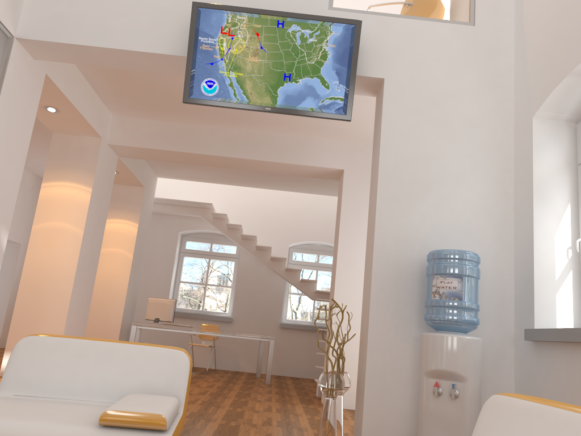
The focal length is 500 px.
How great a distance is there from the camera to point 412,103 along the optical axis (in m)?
4.25

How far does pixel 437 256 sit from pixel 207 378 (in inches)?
210

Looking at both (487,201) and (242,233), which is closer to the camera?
(487,201)

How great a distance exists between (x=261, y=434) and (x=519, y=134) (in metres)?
3.20

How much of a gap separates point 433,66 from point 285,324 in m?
6.74

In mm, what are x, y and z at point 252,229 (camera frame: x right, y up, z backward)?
(-797, -242, -10475)

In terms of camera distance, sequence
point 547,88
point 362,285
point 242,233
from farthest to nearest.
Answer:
point 242,233 > point 362,285 > point 547,88

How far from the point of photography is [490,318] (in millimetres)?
3873

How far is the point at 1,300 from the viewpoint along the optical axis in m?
9.64

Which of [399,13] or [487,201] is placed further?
[399,13]

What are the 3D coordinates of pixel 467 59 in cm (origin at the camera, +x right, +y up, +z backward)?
(153, 137, -436)

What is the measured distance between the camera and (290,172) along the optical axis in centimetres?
703

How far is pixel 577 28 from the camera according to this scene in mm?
3415

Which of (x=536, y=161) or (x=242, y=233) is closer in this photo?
(x=536, y=161)

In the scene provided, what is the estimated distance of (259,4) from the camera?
4412 mm

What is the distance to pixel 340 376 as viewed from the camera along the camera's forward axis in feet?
12.2

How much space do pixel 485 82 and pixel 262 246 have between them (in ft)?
18.6

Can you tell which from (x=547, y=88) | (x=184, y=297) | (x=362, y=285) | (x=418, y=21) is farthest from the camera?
(x=184, y=297)

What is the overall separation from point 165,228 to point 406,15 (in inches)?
285

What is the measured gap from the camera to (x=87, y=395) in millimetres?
2511

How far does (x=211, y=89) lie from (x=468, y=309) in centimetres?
260

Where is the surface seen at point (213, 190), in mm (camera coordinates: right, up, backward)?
(-1625, 582, -10634)

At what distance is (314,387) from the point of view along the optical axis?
8226mm
